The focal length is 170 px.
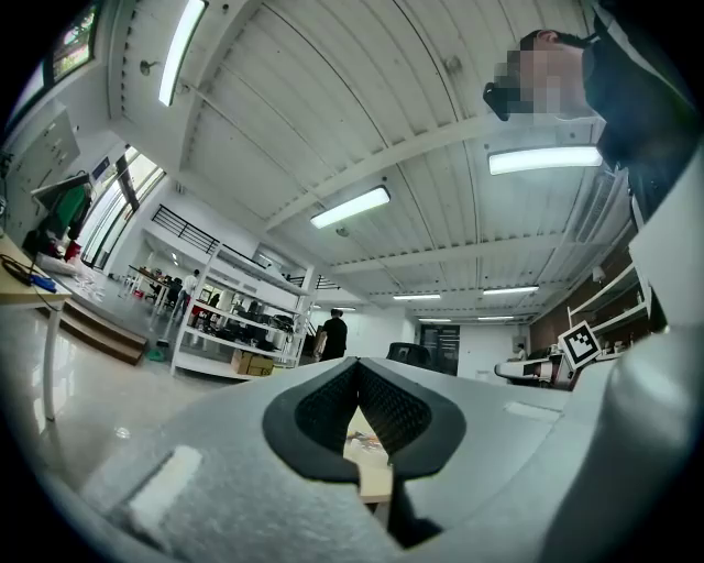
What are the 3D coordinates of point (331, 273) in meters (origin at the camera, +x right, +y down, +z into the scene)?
(-0.530, -0.130, 4.143)

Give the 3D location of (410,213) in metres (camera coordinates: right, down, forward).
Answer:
(0.800, -0.890, 2.130)

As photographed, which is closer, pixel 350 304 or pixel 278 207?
pixel 278 207

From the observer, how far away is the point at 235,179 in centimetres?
202.8

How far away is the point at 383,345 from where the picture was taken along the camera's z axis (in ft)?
17.261

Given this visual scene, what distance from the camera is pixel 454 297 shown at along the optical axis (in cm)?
430.4

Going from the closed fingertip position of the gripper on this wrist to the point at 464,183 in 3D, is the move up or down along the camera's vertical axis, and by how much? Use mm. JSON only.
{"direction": "up", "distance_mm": 1117}

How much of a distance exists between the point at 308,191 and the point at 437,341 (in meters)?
6.366

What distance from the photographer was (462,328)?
17.450ft

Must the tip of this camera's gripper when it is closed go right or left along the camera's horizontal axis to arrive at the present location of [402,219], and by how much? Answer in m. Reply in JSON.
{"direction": "right", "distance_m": 0.705}

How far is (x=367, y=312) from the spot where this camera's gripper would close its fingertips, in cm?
581.3

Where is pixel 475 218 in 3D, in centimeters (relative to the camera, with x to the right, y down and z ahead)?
(166.4, -81.5, 187.2)

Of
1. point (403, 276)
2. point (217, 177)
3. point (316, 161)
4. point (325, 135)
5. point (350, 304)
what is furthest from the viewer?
point (350, 304)

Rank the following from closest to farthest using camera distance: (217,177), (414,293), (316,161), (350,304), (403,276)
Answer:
(316,161) → (217,177) → (403,276) → (414,293) → (350,304)

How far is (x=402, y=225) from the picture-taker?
7.841ft

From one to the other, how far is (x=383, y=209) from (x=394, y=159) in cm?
84.9

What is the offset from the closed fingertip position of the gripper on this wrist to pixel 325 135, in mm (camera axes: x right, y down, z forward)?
(-289, -1508, 1259)

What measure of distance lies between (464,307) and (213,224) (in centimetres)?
991.8

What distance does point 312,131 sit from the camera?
1335 millimetres

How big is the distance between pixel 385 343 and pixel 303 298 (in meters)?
3.368

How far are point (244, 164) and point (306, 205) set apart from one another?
3.509 feet

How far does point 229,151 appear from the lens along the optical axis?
5.113 feet

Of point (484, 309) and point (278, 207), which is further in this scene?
point (484, 309)

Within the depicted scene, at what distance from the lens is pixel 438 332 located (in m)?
5.738

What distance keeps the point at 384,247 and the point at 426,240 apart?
0.773 m

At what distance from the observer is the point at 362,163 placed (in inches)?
60.99
